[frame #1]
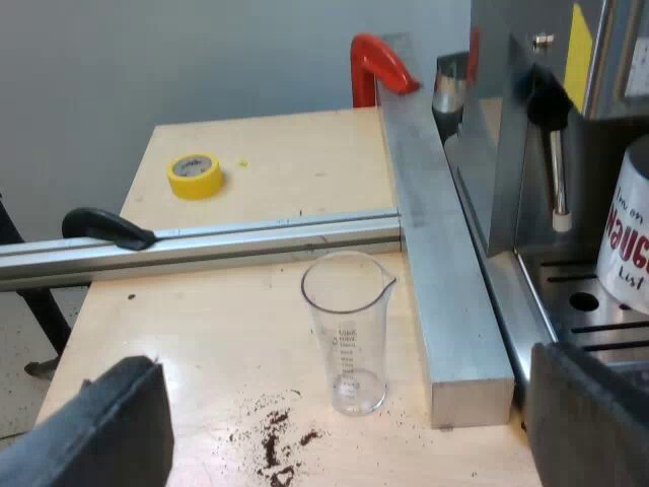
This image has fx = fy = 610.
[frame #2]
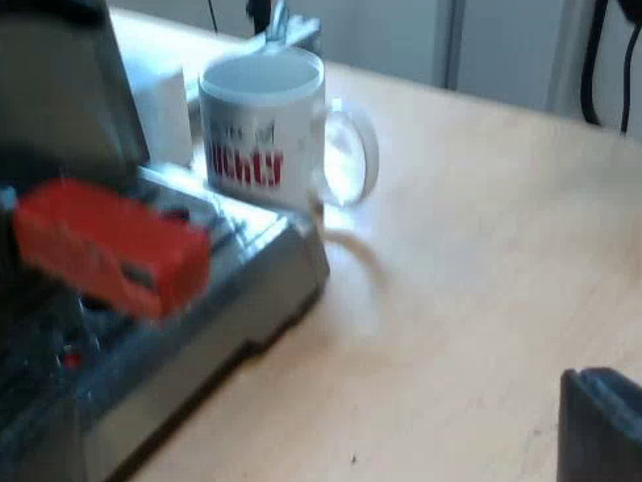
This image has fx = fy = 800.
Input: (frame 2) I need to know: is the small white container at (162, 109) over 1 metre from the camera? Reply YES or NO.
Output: NO
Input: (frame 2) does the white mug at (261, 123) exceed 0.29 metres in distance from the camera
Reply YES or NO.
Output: YES
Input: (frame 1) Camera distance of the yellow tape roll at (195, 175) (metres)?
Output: About 0.635 metres
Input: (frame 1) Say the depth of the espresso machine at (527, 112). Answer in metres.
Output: About 0.379 metres
